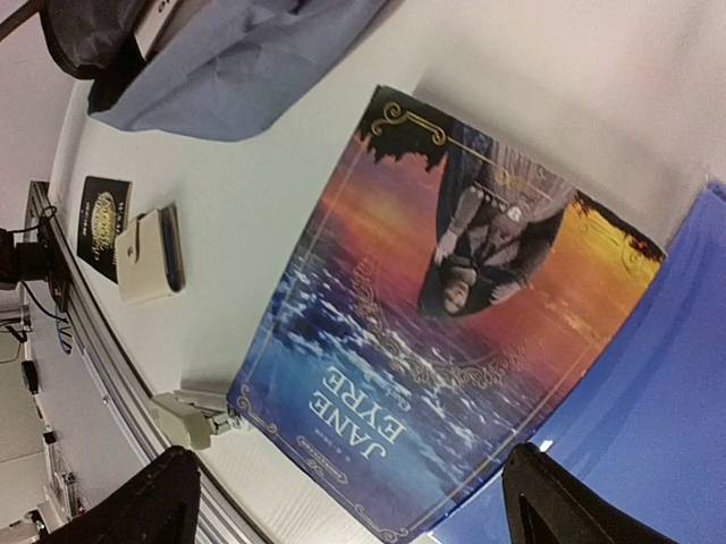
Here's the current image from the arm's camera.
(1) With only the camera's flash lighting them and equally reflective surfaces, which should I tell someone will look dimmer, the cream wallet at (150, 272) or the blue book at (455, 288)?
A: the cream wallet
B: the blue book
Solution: A
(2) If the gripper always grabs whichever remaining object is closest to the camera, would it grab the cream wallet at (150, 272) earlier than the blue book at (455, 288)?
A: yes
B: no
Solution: B
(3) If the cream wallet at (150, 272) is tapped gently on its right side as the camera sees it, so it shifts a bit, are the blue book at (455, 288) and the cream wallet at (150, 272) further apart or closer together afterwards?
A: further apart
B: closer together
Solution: A
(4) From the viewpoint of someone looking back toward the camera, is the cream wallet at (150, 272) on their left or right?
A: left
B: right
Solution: B
